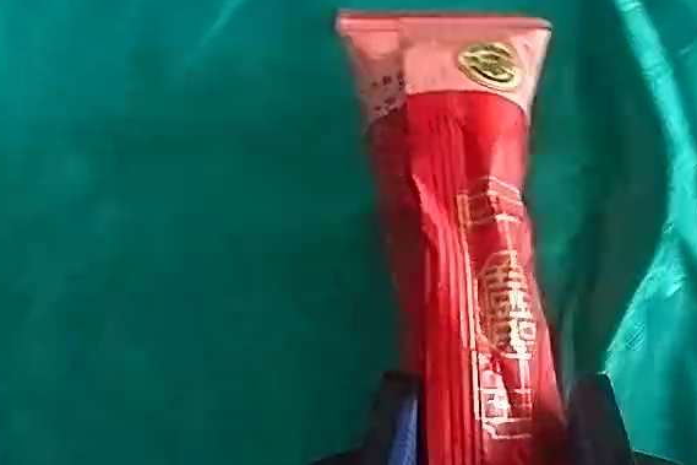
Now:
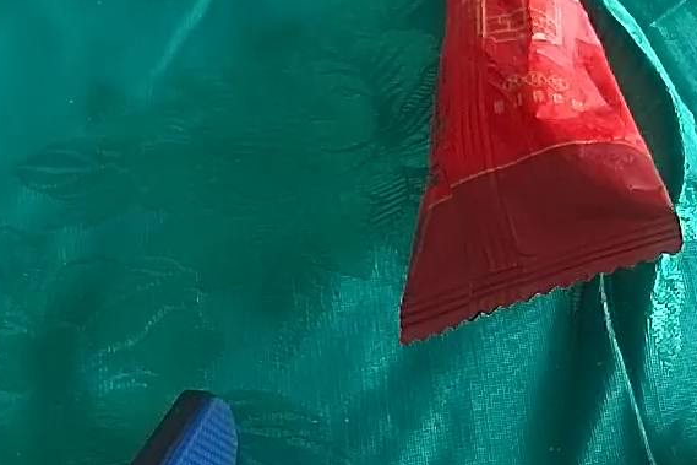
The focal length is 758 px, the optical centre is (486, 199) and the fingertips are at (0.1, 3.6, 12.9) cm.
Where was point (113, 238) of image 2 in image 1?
[146, 215]
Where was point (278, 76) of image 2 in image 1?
[313, 72]
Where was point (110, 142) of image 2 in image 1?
[152, 120]
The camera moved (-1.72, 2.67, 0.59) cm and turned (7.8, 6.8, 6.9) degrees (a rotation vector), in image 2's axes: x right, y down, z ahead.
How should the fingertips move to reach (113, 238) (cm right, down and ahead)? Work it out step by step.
In image 1: (146, 215)
Lens distortion: large, but it mostly cancels out here
Corrected for the turn = (146, 215) rotated by (-7.8, -6.8, -6.9) degrees = (36, 374)
Disparity in y = 374 - 238 = 136 px
Pixels from centre = 374 - 199 = 175 px
Depth = (focal length * move down - pixels from centre * move ahead) / disparity = (758 * 2.67 - 175 * 0.59) / 136 = (2023.86 - 103.25) / 136 = 1920.61 / 136 = 14.1 cm
Right of the camera ≈ -7.6 cm
Down from the camera ≈ 0.8 cm
Offset = (right, down, depth) - fingertips = (-7.6, 0.8, 14.1) - (0.1, 3.6, 12.9) = (-7.7, -2.8, 1.2) cm
Between the fingers? no
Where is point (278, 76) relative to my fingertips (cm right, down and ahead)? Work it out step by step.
In image 1: (313, 72)
Lens distortion: small
Corrected for the turn = (313, 72) rotated by (-7.8, -6.8, -6.9) degrees = (210, 201)
Disparity in y = 201 - 76 = 125 px
Pixels from centre = 201 - 199 = 2 px
Depth = (focal length * move down - pixels from centre * move ahead) / disparity = (758 * 2.67 - 2 * 0.59) / 125 = (2023.86 - 1.18) / 125 = 2022.68 / 125 = 16.2 cm
Right of the camera ≈ -4.6 cm
Down from the camera ≈ -2.7 cm
Offset = (right, down, depth) - fingertips = (-4.6, -2.7, 16.2) - (0.1, 3.6, 12.9) = (-4.7, -6.3, 3.3) cm
Between the fingers? no
